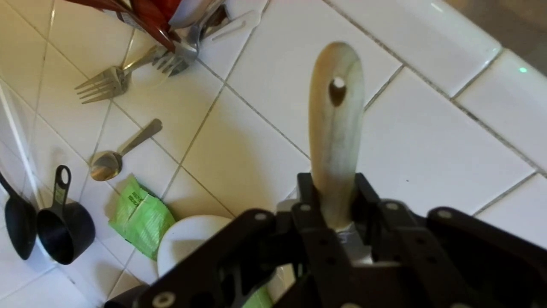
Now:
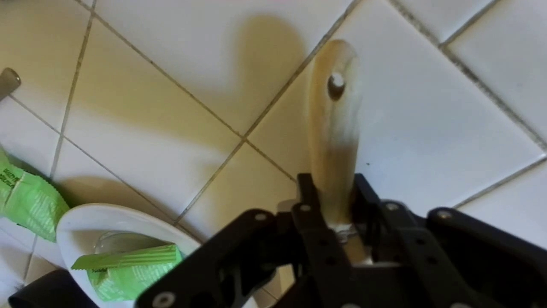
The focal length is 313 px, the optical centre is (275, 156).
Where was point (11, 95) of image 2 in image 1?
[152, 137]
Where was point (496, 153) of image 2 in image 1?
[499, 170]
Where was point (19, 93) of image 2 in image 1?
[158, 135]
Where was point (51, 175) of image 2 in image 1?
[162, 197]
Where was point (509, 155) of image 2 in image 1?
[509, 171]
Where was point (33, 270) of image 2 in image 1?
[119, 286]
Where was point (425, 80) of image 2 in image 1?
[443, 120]
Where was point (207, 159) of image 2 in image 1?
[287, 181]
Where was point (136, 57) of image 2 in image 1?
[248, 109]
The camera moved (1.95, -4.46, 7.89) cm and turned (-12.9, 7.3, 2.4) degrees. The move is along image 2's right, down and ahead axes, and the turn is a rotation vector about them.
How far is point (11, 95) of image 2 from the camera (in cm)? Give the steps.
Match in image 1: (152, 137)
Lens distortion: small
Corrected for the turn = (152, 137) rotated by (12.9, -7.3, -2.4) degrees = (95, 67)
Disparity in x = 95 − 11 = 84 px
Pixels from centre = 95 − 275 = -180 px
Depth = (focal length × move right − pixels from centre × move ahead) / disparity = (313 × 1.95 − (-180) × 7.89) / 84 = (610.35 − (-1420.2)) / 84 = 2030.55 / 84 = 24.2 cm
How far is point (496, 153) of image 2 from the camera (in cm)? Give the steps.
Match in image 1: (499, 170)
Lens distortion: small
Corrected for the turn = (499, 170) rotated by (12.9, -7.3, -2.4) degrees = (446, 92)
Disparity in y = 92 − 153 = -61 px
Pixels from centre = 92 − 156 = -64 px
Depth = (focal length × move down − pixels from centre × move ahead) / disparity = (313 × (-4.46) − (-64) × 7.89) / (-61) = (-1395.98 − (-504.96)) / (-61) = -891.02 / (-61) = 14.6 cm
